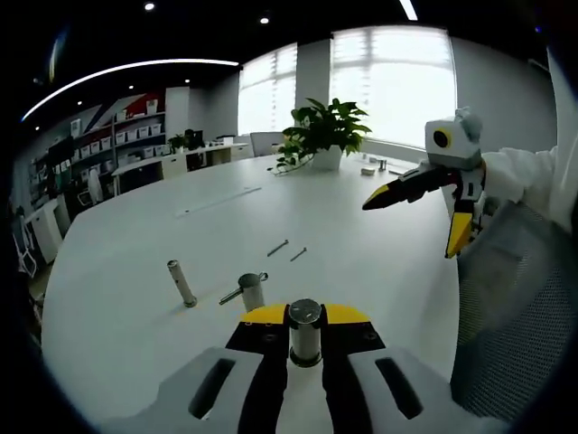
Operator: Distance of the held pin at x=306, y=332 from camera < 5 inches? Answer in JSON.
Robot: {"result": true}
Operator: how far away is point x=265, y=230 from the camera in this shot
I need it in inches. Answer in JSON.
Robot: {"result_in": 14.3}
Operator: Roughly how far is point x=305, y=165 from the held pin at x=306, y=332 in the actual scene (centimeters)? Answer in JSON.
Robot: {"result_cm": 95.4}
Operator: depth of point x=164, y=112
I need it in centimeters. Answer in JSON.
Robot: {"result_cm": 333.8}
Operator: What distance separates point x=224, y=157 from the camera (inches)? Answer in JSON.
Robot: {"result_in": 124.5}
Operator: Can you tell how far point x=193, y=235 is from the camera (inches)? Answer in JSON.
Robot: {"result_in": 13.2}
